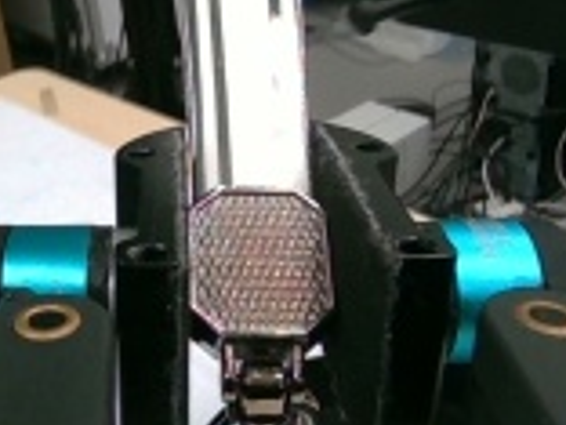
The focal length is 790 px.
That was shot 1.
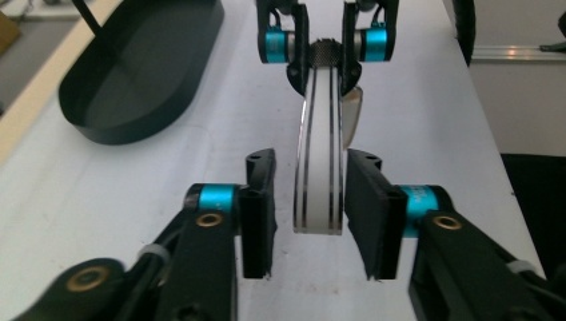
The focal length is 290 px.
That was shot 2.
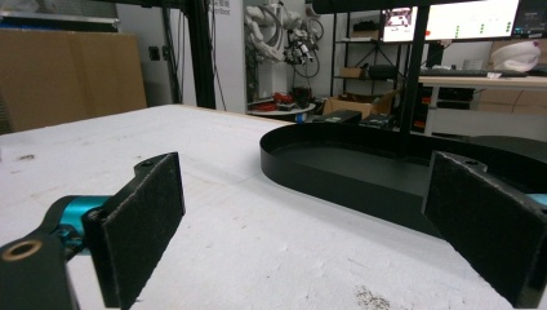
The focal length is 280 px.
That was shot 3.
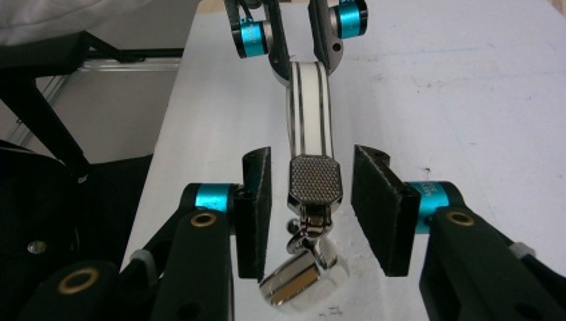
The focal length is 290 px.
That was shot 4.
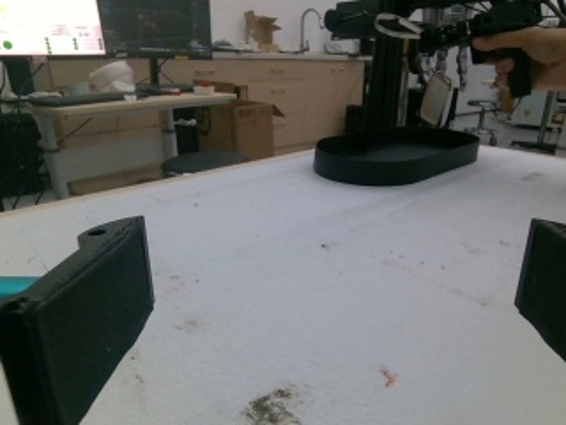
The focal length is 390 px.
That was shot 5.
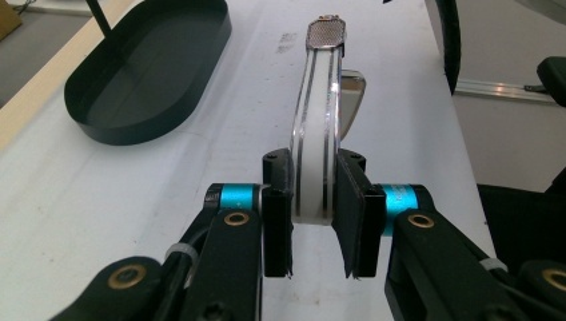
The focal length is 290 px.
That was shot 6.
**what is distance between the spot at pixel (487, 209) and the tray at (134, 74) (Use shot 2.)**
approximately 40.7 centimeters

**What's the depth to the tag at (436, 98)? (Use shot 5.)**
approximately 49.2 centimeters

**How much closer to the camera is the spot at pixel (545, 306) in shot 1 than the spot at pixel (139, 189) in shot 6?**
21.1 centimeters

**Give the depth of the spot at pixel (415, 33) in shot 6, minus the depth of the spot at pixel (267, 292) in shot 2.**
20.0 centimeters

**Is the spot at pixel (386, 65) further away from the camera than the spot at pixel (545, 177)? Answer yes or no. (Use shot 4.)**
yes

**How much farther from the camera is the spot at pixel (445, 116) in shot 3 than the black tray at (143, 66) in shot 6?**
125.6 centimeters

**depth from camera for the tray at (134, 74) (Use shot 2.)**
approximately 36.9 centimeters

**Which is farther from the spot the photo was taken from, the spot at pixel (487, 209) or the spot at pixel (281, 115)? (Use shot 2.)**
the spot at pixel (281, 115)

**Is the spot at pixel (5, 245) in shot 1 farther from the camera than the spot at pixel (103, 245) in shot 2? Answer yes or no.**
no

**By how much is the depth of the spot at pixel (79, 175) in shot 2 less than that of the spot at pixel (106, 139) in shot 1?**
32.7 centimeters

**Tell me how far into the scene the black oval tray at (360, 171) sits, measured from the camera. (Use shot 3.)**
approximately 31.3 centimeters

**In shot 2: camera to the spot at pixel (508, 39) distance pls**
approximately 114.1 centimeters

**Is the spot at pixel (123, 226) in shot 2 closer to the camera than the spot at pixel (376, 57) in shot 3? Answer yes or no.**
yes

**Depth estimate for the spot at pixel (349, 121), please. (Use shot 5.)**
approximately 335.1 centimeters

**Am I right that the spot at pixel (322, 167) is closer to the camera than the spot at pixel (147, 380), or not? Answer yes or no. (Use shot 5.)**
no

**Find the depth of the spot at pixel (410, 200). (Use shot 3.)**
approximately 20.8 centimeters

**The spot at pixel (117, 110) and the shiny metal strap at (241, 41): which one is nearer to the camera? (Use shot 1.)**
the shiny metal strap at (241, 41)

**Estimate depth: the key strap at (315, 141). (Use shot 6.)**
approximately 8.8 centimeters

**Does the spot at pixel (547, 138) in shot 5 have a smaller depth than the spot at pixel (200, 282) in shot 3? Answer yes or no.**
no

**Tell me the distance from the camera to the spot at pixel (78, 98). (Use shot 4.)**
approximately 132.0 centimeters

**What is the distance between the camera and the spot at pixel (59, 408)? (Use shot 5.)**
approximately 5.6 centimeters

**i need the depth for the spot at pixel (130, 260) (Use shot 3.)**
approximately 6.7 centimeters

